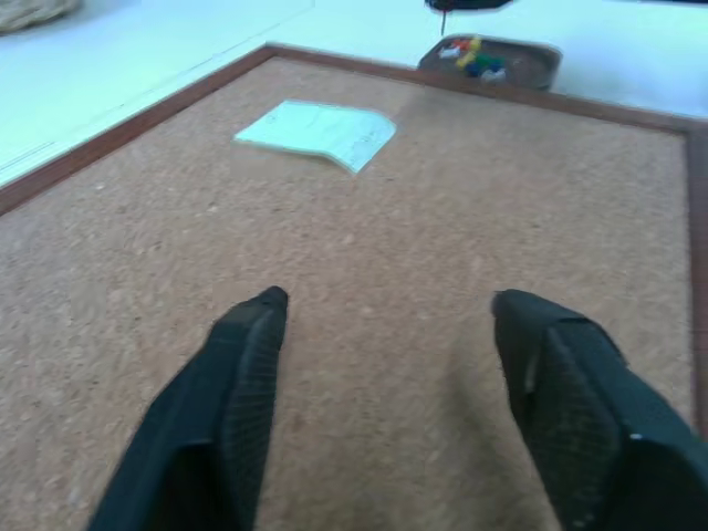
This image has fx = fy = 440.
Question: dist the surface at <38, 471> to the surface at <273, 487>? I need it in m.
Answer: 0.060 meters

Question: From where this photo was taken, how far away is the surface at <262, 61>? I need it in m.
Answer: 0.302 meters

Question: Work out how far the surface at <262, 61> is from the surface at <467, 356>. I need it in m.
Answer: 0.262 meters

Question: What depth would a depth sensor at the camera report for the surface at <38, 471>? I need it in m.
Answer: 0.108 meters

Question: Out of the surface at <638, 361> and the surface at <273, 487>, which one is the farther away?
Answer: the surface at <638, 361>

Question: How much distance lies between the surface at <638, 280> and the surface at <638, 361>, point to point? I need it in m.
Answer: 0.036 meters

